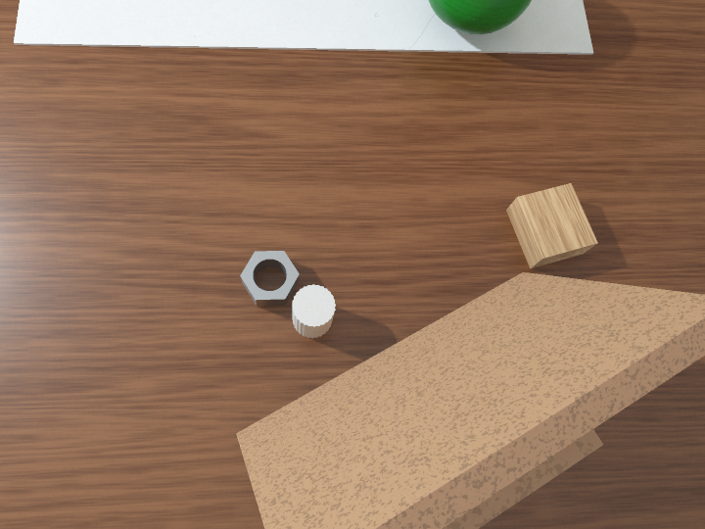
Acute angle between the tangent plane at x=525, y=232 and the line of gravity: 0°
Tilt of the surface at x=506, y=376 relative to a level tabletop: 66°
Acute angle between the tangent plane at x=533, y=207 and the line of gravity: 90°
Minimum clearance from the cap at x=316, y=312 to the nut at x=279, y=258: 5 mm
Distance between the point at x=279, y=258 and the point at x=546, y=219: 144 mm
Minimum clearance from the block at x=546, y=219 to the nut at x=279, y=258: 124 mm
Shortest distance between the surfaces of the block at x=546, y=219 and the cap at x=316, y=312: 113 mm
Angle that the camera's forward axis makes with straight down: 19°
